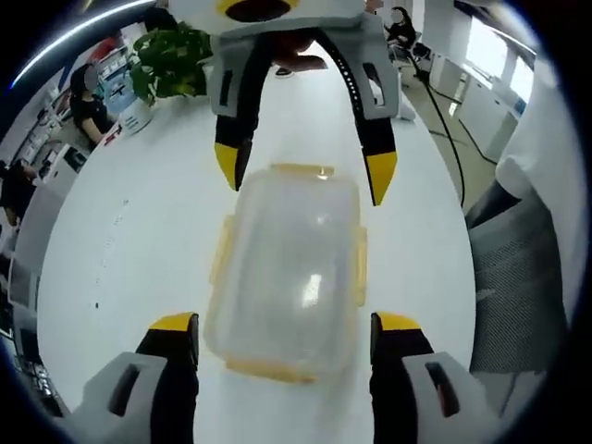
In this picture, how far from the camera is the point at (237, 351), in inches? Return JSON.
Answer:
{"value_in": 6.7}
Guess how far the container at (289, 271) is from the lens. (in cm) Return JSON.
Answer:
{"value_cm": 20.8}
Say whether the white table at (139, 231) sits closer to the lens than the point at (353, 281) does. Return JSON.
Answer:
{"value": false}
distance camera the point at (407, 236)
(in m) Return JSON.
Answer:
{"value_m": 0.216}
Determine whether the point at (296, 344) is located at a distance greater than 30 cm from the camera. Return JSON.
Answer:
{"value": false}
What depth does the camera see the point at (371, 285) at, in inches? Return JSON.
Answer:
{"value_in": 7.6}
